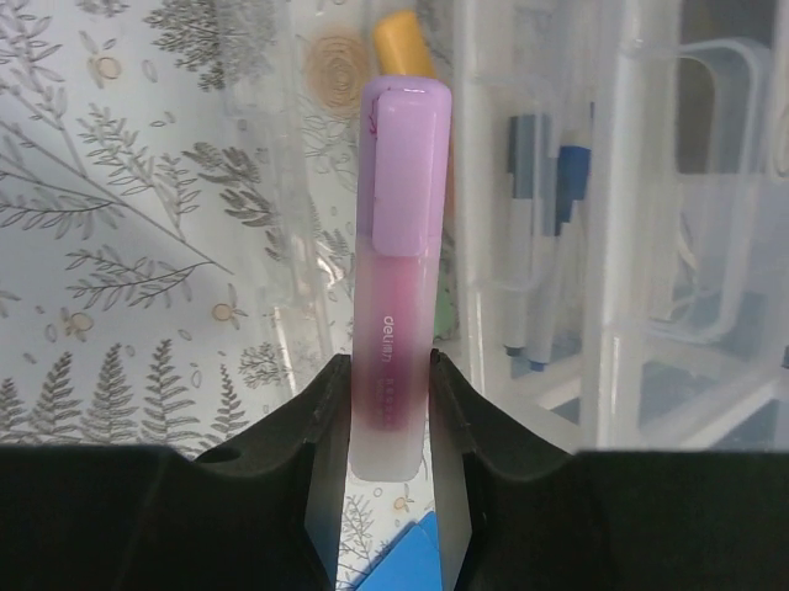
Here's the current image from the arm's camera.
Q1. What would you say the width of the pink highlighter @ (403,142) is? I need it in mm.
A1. 22 mm.

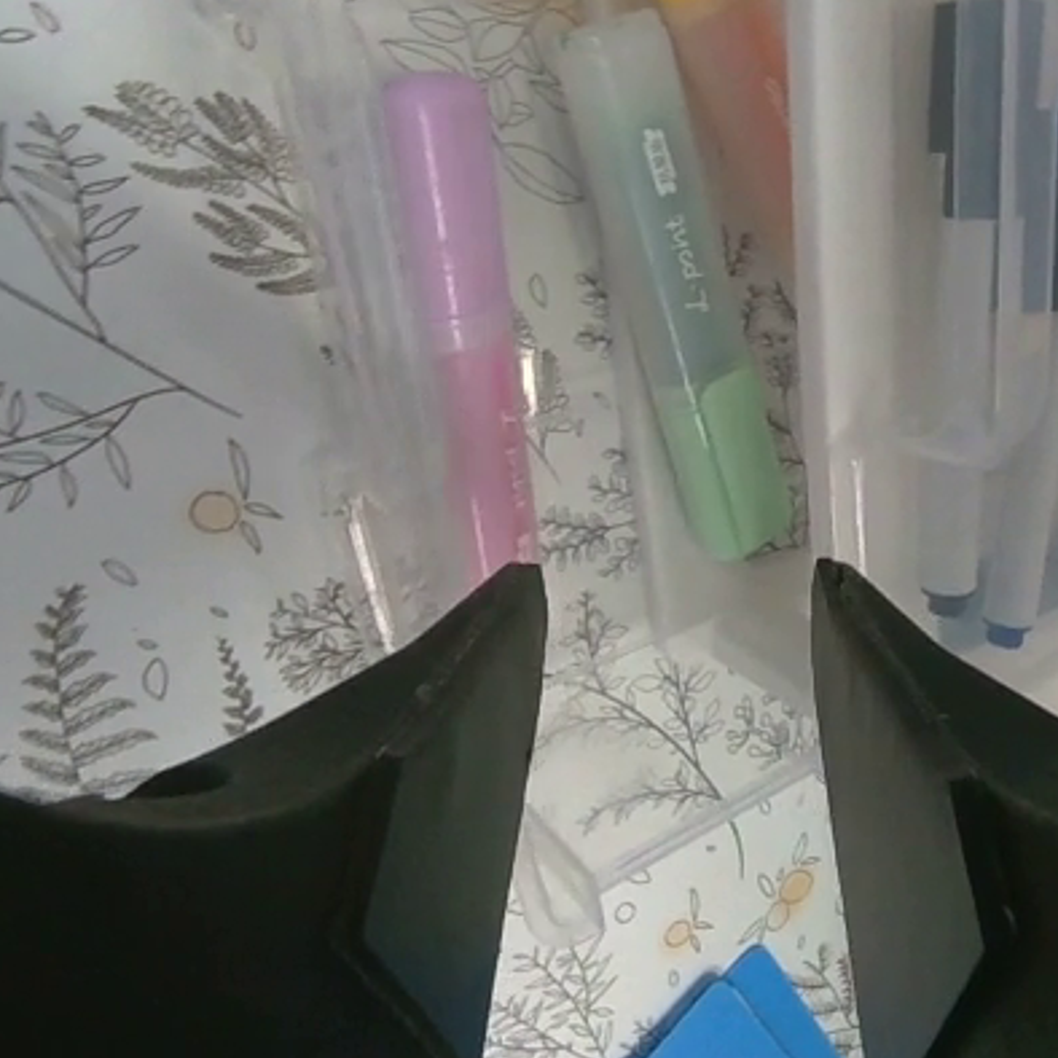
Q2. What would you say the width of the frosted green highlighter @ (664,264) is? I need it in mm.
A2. 25 mm.

